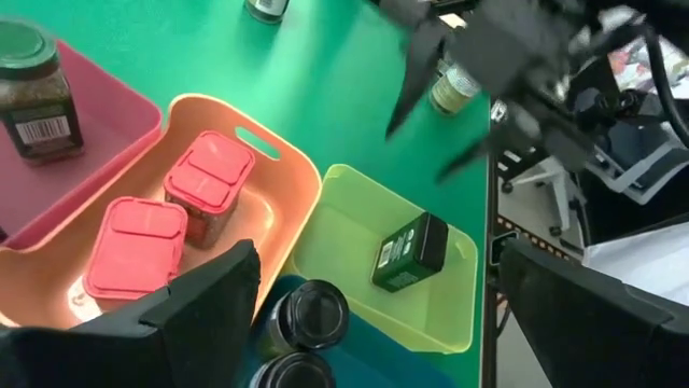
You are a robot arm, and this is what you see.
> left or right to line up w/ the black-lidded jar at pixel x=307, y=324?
left
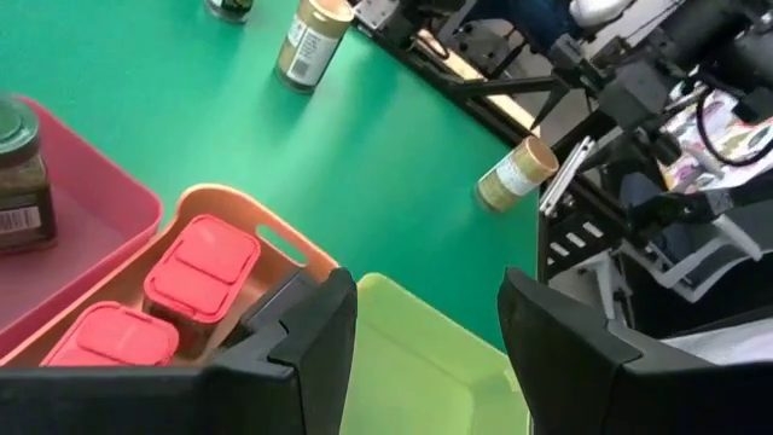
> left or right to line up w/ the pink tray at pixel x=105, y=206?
left
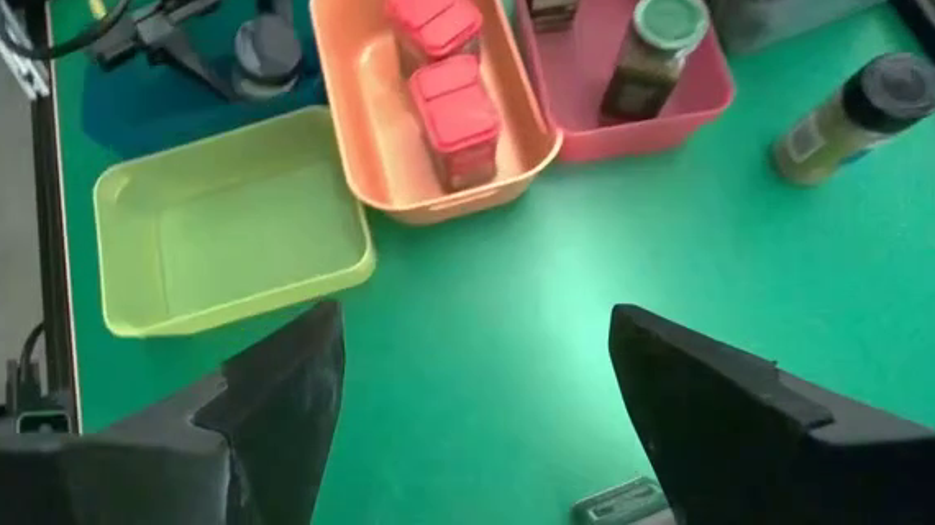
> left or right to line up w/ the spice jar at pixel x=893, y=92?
right
